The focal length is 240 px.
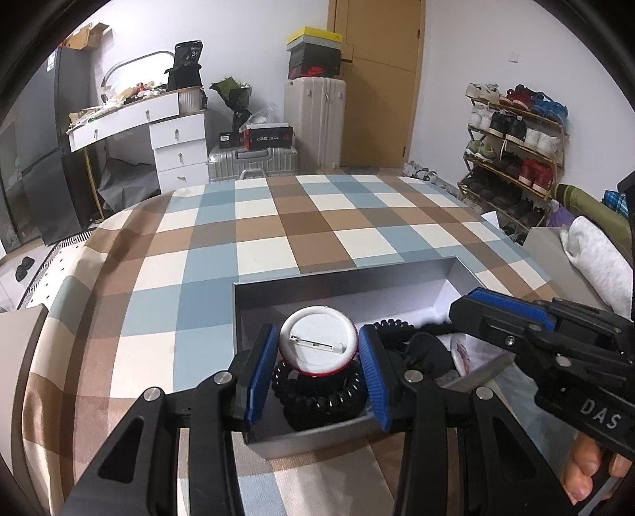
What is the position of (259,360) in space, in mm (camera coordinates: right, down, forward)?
(-23, 35, 90)

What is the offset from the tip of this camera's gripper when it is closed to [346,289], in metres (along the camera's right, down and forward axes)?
(0.021, -0.022, 0.046)

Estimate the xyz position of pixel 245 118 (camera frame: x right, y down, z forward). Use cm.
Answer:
(-48.6, -102.2, 135.4)

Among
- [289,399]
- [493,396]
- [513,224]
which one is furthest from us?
[513,224]

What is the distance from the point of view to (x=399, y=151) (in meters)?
2.054

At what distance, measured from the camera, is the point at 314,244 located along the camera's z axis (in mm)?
302

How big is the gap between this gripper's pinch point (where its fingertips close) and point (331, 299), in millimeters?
52

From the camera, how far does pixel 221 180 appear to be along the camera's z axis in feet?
3.683

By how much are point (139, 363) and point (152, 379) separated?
23 mm

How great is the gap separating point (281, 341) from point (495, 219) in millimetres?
816

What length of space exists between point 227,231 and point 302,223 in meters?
0.105

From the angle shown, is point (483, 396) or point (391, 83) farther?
point (391, 83)

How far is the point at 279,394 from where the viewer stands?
113 mm

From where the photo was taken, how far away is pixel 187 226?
0.322 metres

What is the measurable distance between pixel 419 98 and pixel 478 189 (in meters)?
1.177

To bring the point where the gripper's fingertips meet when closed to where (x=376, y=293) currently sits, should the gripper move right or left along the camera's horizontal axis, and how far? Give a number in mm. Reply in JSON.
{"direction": "right", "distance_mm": 47}

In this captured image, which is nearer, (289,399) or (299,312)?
(289,399)

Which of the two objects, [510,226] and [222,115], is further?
[222,115]

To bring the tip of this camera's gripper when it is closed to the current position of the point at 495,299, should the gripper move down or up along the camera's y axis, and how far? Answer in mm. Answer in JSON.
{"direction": "up", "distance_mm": 18}

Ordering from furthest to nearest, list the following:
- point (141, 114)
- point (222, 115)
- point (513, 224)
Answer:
point (222, 115)
point (513, 224)
point (141, 114)

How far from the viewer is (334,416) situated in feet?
0.351

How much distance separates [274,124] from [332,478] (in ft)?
4.462

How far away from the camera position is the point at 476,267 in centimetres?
29.2

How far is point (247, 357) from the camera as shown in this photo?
0.093 m

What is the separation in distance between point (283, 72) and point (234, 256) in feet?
5.810

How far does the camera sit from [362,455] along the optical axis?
0.123 meters

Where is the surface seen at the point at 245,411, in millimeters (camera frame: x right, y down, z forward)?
(-23, 45, 66)
